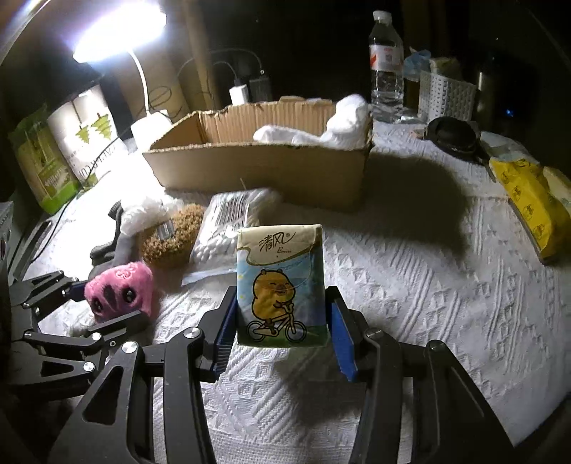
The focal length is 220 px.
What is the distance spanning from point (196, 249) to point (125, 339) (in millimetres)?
93

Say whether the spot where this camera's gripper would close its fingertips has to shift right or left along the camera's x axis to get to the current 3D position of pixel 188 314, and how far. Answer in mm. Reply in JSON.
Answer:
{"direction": "left", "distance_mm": 73}

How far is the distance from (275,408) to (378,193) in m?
0.211

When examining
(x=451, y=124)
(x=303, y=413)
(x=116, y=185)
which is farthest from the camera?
(x=116, y=185)

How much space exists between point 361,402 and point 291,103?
1.011 feet

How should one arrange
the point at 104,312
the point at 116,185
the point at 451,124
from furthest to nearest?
the point at 116,185
the point at 451,124
the point at 104,312

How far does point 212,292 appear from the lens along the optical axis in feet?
0.527

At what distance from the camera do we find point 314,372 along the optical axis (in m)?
0.113

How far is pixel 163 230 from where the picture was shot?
172mm

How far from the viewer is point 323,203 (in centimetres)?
20.0

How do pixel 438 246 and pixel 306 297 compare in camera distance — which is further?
pixel 438 246

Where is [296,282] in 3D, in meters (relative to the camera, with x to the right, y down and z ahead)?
(0.006, 0.024, 0.104)

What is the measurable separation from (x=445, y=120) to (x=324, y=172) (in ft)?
0.859

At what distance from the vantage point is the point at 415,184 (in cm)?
21.5

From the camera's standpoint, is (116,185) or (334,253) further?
(116,185)

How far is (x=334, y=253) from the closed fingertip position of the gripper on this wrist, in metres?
0.062

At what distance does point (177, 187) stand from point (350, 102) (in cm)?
23.3

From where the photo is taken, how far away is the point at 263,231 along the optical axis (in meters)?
0.113

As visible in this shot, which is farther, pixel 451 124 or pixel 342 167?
pixel 451 124

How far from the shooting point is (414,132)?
0.292 meters

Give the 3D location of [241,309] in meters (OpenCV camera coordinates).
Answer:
(-0.020, 0.038, 0.102)

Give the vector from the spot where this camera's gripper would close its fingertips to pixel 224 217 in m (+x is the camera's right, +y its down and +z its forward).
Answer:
(-0.048, -0.049, 0.043)

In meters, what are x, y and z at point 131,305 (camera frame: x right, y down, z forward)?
(-0.119, 0.057, 0.136)

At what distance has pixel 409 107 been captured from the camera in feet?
1.294

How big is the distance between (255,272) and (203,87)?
24.53 inches

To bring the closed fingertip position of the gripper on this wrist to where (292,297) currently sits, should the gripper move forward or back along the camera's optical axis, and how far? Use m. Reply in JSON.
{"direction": "back", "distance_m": 0.027}

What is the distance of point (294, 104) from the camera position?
0.812 ft
